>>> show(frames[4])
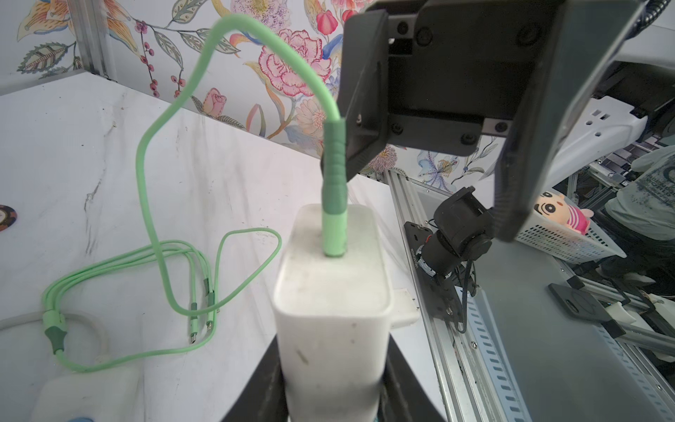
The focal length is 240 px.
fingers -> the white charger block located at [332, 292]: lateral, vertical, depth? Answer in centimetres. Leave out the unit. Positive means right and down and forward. [+0, -4, -2]
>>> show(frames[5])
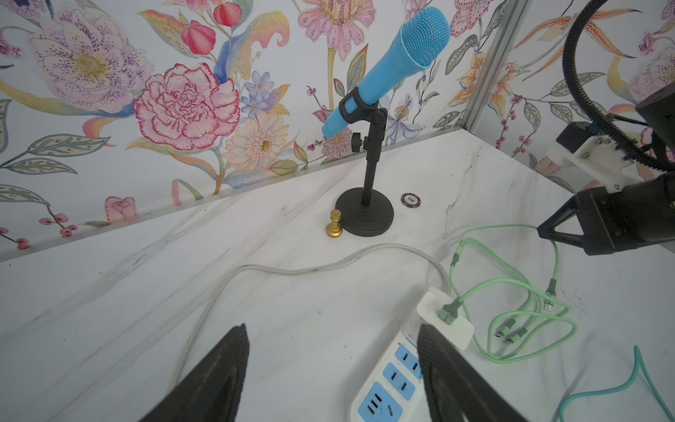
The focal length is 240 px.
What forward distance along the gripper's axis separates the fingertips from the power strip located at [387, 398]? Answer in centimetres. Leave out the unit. 7
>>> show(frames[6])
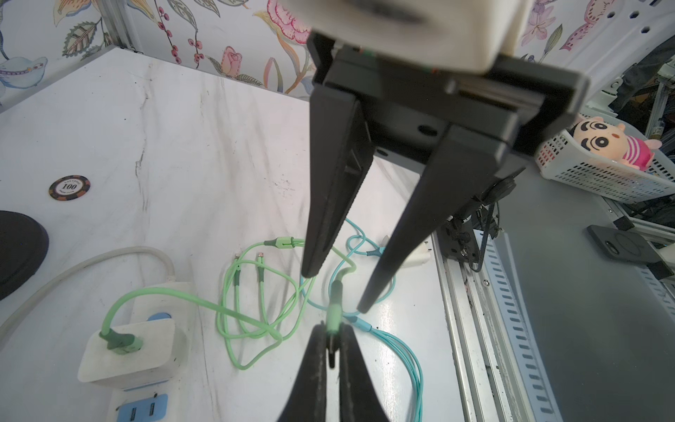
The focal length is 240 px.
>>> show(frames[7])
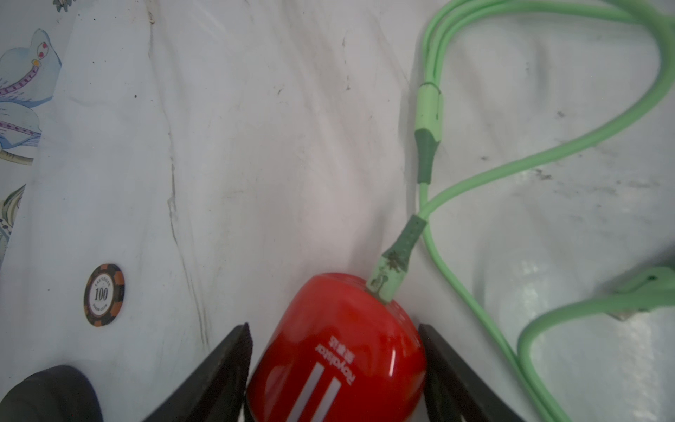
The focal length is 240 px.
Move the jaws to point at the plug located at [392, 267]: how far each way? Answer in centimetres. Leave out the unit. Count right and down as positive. [+2, -3]
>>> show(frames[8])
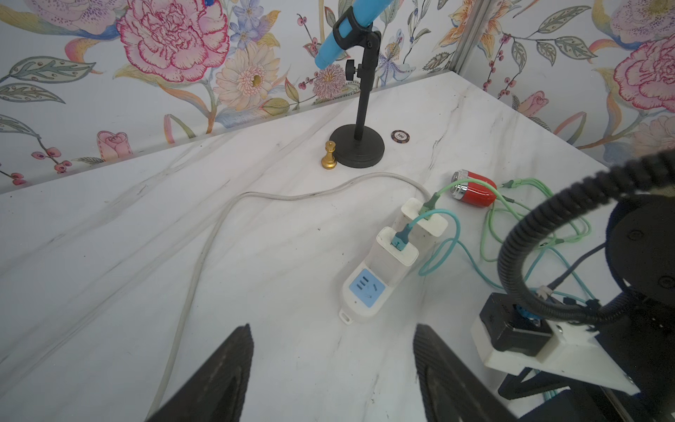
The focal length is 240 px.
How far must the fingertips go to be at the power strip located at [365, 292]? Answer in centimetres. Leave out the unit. 20
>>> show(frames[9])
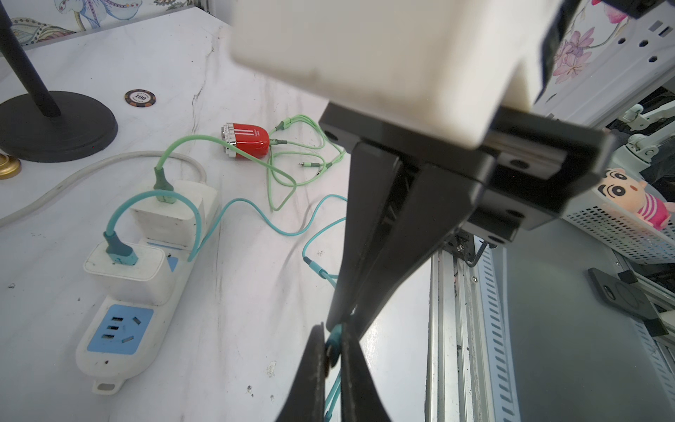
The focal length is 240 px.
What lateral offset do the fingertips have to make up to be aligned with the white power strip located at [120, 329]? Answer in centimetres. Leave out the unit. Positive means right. -18
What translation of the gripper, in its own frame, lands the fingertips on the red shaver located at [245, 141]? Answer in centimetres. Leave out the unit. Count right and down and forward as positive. [-13, -1, +30]
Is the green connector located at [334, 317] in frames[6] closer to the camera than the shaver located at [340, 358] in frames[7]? no
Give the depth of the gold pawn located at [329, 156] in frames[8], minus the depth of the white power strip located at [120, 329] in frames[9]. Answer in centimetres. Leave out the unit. 23
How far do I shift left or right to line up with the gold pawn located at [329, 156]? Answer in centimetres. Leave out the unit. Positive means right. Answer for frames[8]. -1
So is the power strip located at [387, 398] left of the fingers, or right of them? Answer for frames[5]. right
